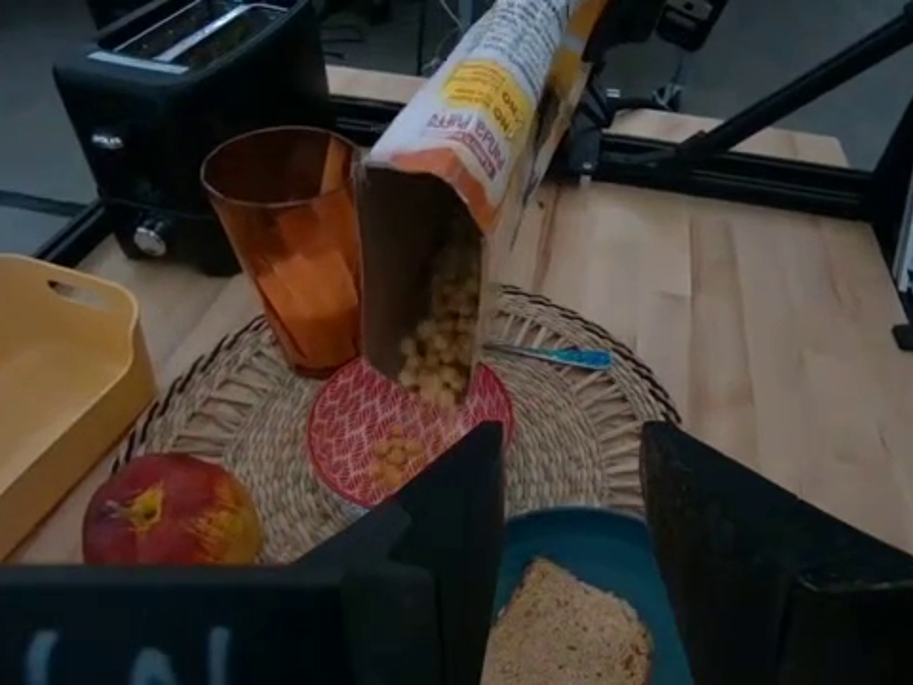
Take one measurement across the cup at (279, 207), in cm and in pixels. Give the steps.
Physical size ≈ 14.7 cm
Edges: (278, 128), (283, 349)
Size in pixels = √((283 - 278)² + (349 - 128)²) = 221 px
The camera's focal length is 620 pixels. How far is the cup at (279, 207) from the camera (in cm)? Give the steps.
Distance from the camera = focal length · physical size / size in pixels = 620 · 14.7 / 221 = 41.2 cm
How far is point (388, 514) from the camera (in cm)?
7.1
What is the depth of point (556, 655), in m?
0.334
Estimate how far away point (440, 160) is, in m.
0.210
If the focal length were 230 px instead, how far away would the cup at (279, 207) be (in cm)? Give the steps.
Distance from the camera = focal length · physical size / size in pixels = 230 · 14.7 / 221 = 15.3 cm
